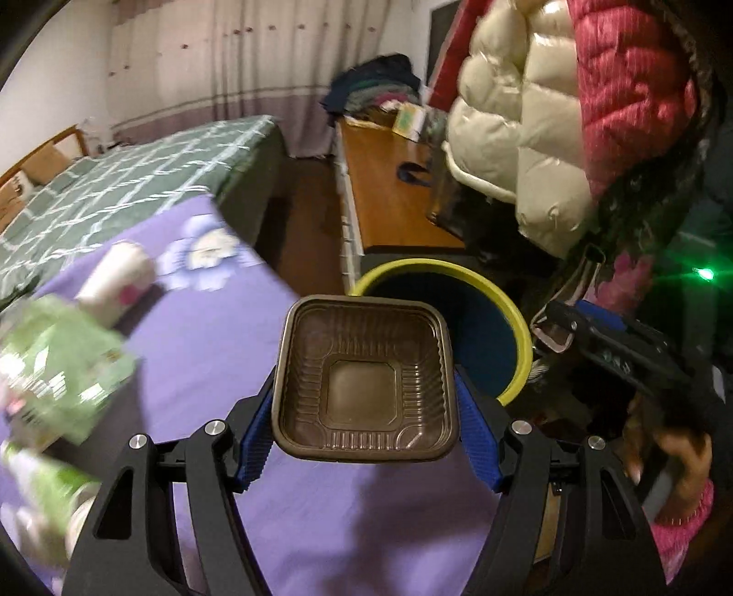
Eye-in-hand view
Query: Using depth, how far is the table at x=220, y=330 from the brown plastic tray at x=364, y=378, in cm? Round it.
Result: 17 centimeters
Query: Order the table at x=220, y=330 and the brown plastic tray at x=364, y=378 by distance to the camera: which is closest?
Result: the brown plastic tray
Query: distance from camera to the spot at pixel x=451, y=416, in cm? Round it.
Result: 9 centimeters
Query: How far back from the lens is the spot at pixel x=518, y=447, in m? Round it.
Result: 0.06 meters
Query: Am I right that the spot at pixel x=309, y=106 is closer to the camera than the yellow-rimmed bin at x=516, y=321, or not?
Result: no
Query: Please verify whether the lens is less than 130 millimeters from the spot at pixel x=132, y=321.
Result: no
